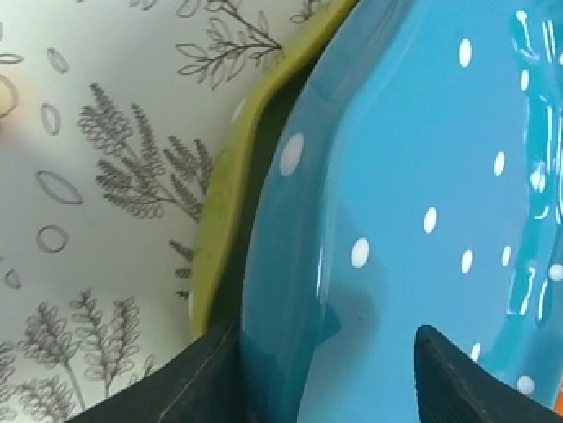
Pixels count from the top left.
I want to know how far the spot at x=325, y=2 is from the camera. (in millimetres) 183 mm
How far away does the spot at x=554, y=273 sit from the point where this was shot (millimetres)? 236 mm
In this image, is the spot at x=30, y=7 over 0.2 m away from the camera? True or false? False
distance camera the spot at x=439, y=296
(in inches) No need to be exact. 8 in
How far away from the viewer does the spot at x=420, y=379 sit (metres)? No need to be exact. 0.13 m
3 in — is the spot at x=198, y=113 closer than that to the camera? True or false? False
